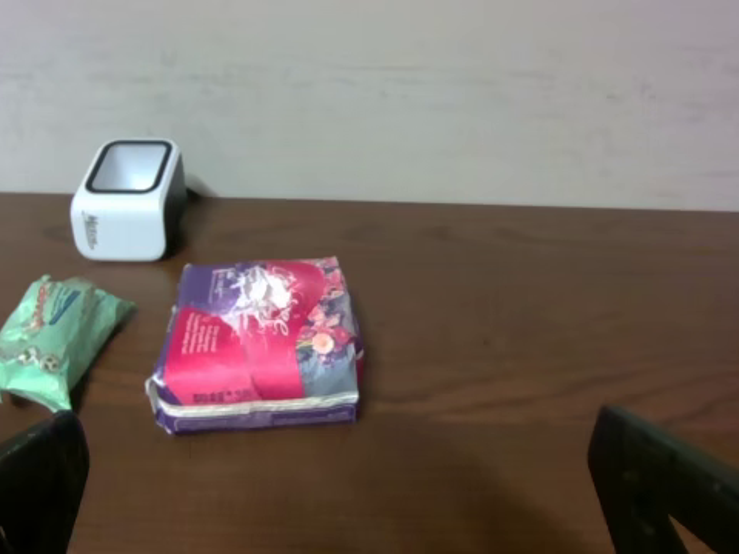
Q: Along the approach axis only, how far from the fingertips to the mint-green packet in millimetres? Answer in a sentence.
A: The axial distance from the jaws to the mint-green packet is 185 mm.
Q: Give the horizontal offset in the image from the fingertips to the mint-green packet. (in millimetres) Answer in a sentence.
A: In the left-right direction, the mint-green packet is displaced from the claw by 189 mm left.
